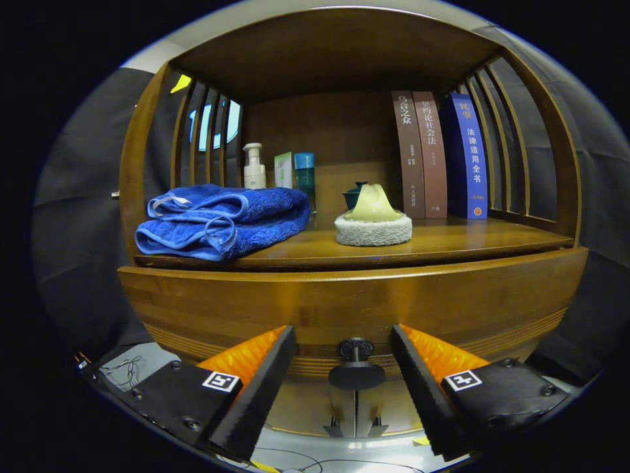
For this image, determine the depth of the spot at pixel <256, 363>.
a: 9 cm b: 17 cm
a
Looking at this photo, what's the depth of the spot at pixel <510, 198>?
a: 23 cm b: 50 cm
a
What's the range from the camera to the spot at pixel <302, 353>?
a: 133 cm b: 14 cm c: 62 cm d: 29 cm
b
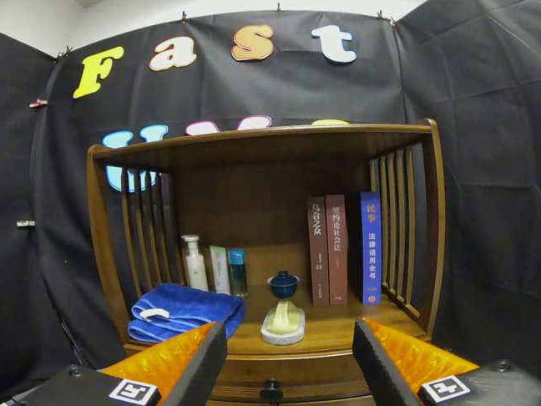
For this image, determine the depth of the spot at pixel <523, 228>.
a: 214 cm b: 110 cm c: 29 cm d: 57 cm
d
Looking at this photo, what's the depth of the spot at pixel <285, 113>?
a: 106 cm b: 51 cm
a
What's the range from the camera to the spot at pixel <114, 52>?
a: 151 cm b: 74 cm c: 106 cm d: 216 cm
c
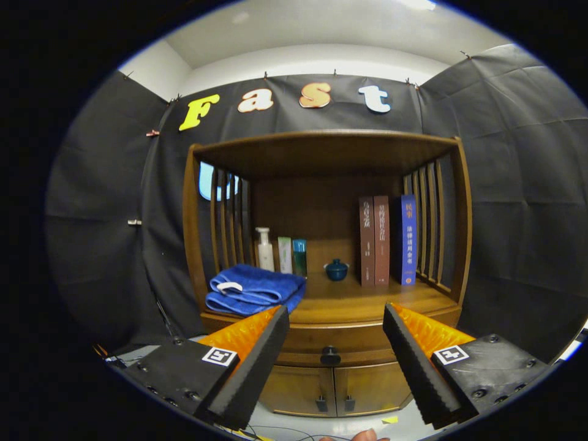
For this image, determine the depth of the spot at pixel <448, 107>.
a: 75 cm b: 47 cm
a
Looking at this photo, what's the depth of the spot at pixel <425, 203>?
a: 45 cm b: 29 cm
a
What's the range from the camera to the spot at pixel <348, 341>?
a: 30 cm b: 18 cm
a
